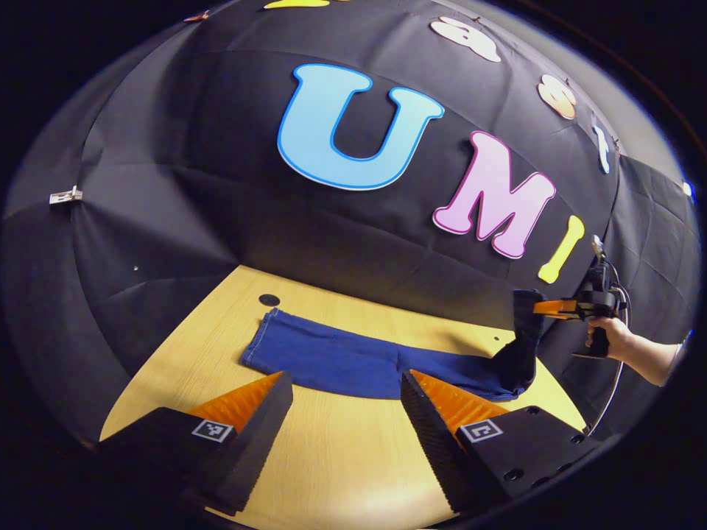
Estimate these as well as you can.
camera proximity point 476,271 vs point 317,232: point 317,232
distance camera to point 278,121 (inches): 14.9
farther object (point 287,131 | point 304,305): point 304,305
